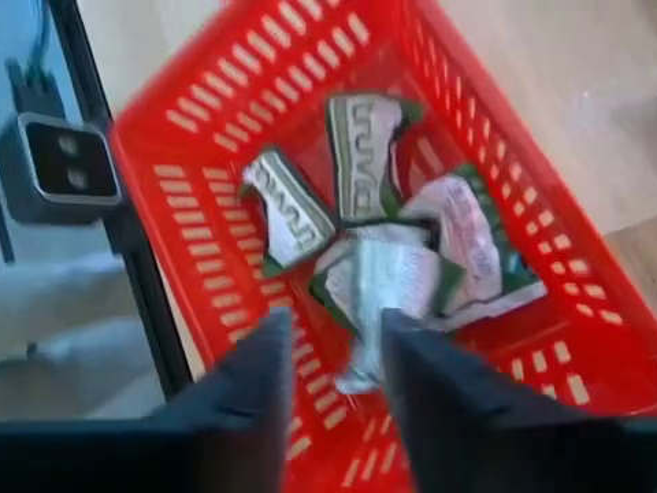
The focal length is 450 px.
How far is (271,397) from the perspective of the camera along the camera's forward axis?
69 mm

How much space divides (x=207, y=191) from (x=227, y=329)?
6.1 cm

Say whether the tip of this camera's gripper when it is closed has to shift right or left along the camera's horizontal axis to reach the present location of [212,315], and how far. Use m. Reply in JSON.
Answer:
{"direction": "left", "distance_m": 0.043}

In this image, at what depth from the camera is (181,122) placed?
165mm

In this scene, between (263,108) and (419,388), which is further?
(263,108)

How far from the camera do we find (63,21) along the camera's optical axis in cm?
25.1

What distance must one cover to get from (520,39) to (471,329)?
101mm

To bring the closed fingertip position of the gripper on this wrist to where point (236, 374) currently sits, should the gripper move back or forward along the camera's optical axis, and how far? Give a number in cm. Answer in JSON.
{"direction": "back", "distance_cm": 3.9}

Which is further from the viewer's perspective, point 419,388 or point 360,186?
point 360,186

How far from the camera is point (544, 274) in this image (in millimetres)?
145

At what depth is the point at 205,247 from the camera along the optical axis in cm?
16.4

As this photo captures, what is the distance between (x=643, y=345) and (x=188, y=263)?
0.425 ft

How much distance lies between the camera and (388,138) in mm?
158

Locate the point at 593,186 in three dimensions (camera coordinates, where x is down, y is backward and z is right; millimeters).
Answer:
(-19, -148, 85)

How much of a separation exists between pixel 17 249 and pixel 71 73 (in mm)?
1707

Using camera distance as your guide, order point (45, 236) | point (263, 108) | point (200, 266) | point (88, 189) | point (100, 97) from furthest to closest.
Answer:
point (45, 236)
point (100, 97)
point (88, 189)
point (263, 108)
point (200, 266)

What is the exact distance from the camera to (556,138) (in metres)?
0.153

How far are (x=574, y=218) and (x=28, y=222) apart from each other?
0.215m

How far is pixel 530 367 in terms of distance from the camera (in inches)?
5.46

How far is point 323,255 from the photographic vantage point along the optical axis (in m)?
0.175

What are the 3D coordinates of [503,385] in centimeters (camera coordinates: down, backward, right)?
(2.1, -6.9, 2.6)

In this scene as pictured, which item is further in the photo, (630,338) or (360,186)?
(360,186)

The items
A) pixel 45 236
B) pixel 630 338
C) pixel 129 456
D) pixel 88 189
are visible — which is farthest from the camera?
pixel 45 236

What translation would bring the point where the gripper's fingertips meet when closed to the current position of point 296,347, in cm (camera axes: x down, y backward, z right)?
(2.0, -6.4, -1.6)

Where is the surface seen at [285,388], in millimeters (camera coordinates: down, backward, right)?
(27, -84, -8)

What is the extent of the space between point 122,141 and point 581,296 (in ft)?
0.508

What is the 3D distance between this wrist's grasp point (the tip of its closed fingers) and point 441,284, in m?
0.045
